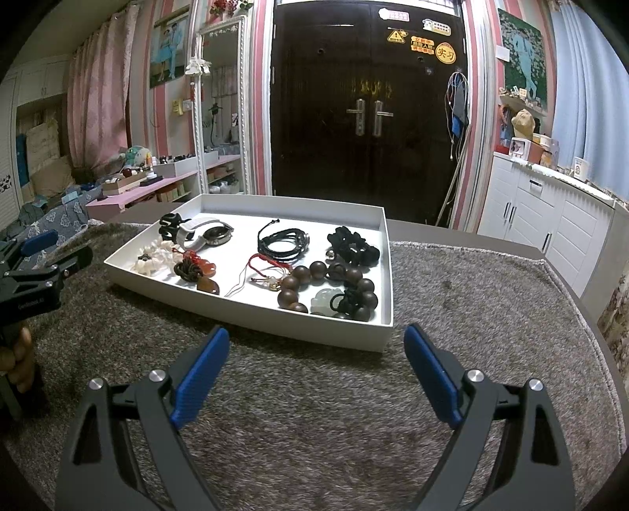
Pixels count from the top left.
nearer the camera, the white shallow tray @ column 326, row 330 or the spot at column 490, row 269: The white shallow tray @ column 326, row 330
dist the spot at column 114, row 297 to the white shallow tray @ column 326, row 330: 25.4 centimetres
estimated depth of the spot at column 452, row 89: 120.0 centimetres
